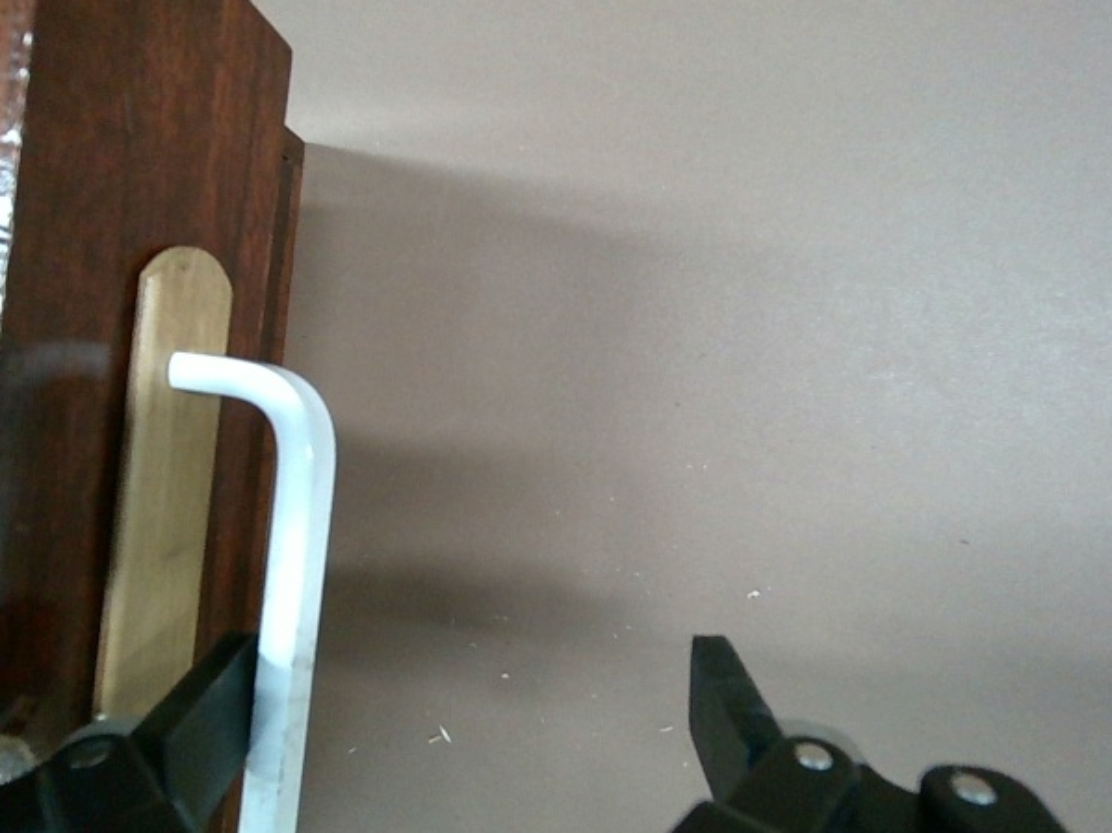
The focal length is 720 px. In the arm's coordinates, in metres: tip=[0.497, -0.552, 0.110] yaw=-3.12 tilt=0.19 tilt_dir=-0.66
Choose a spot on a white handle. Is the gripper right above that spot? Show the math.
White handle: pixel (294, 561)
Going straight down, the gripper lands at: (542, 567)
Error right in the picture ≈ -0.029 m
Error up in the picture ≈ 0.031 m
Picture right, in the arm's axes = (cos(yaw), sin(yaw)) = (cos(-3.12), sin(-3.12)) = (-1.000, -0.022)
Picture up, in the arm's axes = (-sin(yaw), cos(yaw)) = (0.022, -1.000)
Move = error right * picture right + error up * picture up = -0.029 * (-1.000, -0.022) + 0.031 * (0.022, -1.000) = (0.030, -0.030) m
Goal = tip + move = (0.497, -0.552) + (0.030, -0.030) = (0.527, -0.582) m
Length of the move = sqrt(0.030^2 + (-0.030)^2) = 0.042 m
Lined up (within 0.02 m)? 0.042 >= 0.02, so no
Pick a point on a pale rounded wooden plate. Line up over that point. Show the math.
Pale rounded wooden plate: pixel (164, 486)
Going straight down, the gripper lands at: (542, 567)
Error right in the picture ≈ -0.063 m
Error up in the picture ≈ 0.044 m
Picture right, in the arm's axes = (cos(yaw), sin(yaw)) = (cos(-3.12), sin(-3.12)) = (-1.000, -0.022)
Picture up, in the arm's axes = (-sin(yaw), cos(yaw)) = (0.022, -1.000)
Move = error right * picture right + error up * picture up = -0.063 * (-1.000, -0.022) + 0.044 * (0.022, -1.000) = (0.064, -0.043) m
Goal = tip + move = (0.497, -0.552) + (0.064, -0.043) = (0.561, -0.595) m
Length of the move = sqrt(0.064^2 + (-0.043)^2) = 0.077 m
Lined up before moving (within 0.02 m)? 0.077 >= 0.02, so no
